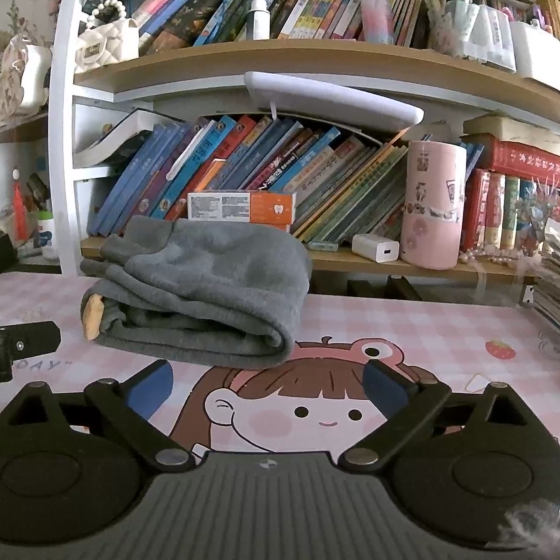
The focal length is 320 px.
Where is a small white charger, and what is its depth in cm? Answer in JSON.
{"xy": [376, 248], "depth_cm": 39.3}
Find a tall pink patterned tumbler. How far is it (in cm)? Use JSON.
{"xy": [432, 207], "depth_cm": 35.2}
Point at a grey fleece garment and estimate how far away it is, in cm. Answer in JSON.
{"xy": [200, 297], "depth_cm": 25.3}
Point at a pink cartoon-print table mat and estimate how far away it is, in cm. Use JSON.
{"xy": [428, 328], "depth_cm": 31.7}
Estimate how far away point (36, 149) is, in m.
0.71
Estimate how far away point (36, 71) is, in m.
0.36
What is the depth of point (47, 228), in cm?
51.5
